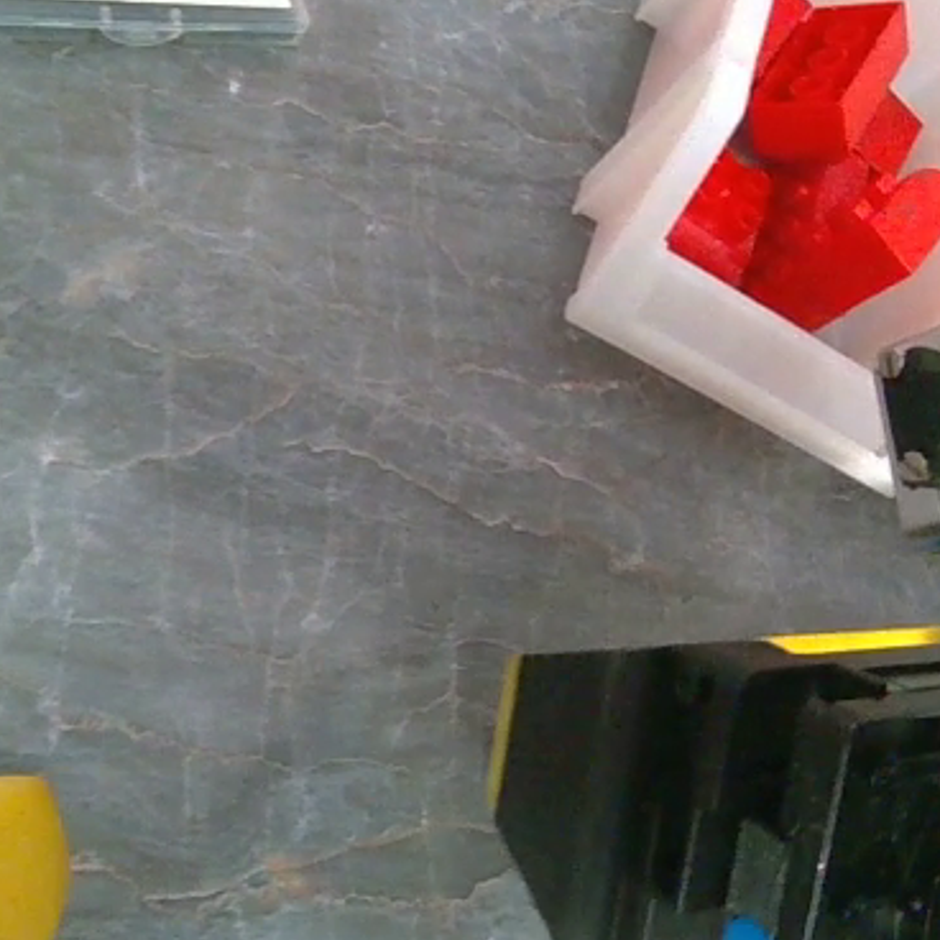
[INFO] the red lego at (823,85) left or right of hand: right
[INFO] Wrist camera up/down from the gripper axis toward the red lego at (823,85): up
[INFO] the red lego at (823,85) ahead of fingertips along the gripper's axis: 10.5 inches
